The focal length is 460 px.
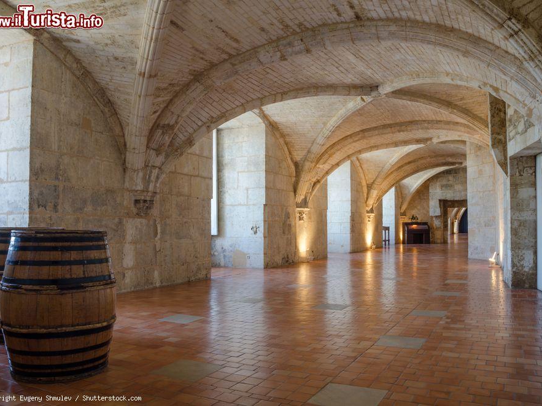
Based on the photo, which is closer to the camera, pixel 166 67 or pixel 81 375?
pixel 81 375

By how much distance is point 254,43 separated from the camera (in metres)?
6.72

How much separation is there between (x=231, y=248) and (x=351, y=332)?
25.7 ft

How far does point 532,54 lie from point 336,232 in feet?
46.3

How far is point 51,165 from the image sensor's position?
6287 millimetres

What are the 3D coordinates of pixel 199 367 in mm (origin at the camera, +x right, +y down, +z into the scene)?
(-523, 1214, 3403)

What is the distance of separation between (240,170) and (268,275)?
3275 mm

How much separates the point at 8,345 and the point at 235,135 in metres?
9.46

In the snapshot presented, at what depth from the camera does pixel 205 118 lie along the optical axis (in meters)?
8.30

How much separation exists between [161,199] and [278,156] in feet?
15.7

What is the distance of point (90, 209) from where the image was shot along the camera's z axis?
6865mm

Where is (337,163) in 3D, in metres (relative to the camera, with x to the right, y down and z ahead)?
(2.09, -1.23, 14.28)

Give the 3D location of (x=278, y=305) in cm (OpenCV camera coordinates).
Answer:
(10, 135, 605)

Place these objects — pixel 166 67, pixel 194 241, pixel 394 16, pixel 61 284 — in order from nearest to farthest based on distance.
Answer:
1. pixel 61 284
2. pixel 394 16
3. pixel 166 67
4. pixel 194 241

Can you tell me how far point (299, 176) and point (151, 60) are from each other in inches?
290

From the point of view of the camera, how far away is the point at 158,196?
825 centimetres

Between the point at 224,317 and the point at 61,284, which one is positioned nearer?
the point at 61,284

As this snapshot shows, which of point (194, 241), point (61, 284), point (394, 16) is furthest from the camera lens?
point (194, 241)

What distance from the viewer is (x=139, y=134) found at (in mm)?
7286

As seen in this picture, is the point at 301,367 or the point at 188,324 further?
the point at 188,324

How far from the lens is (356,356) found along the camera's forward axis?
143 inches

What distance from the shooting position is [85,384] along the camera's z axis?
303 cm

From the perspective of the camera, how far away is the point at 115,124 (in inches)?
285
